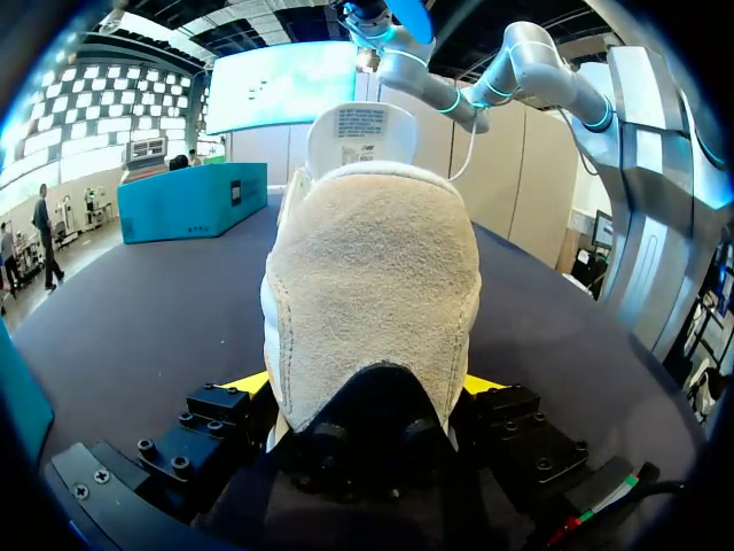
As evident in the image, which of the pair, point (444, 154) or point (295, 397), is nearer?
point (295, 397)

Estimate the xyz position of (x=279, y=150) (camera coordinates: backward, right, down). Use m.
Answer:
(-2.142, -0.884, -1.350)

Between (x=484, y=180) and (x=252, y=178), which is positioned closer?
(x=252, y=178)

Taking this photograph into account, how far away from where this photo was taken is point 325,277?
0.222 ft

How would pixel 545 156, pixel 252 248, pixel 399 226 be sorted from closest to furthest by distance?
pixel 399 226 < pixel 252 248 < pixel 545 156

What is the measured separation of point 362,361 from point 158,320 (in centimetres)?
21.9

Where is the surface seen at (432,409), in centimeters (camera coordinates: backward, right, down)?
(-6.4, 2.1, 3.8)

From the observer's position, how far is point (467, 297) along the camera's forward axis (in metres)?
0.073

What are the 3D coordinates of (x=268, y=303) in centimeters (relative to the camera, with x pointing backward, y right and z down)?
(-7.3, -3.0, 0.7)

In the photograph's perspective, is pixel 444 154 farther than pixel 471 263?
Yes

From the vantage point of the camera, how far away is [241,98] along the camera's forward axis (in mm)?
1108

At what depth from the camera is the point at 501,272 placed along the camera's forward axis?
1.070ft

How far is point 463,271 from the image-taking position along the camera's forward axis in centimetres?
7.1

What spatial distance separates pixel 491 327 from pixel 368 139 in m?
0.187

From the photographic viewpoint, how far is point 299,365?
0.223 feet

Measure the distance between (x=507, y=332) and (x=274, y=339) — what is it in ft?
0.670

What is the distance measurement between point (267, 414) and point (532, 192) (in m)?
2.818

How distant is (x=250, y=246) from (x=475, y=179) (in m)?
2.252

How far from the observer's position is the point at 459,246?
70mm

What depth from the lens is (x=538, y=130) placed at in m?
1.656

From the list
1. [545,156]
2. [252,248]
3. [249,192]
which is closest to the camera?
[252,248]

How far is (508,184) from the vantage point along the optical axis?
199.0 centimetres

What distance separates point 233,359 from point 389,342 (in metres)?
0.132
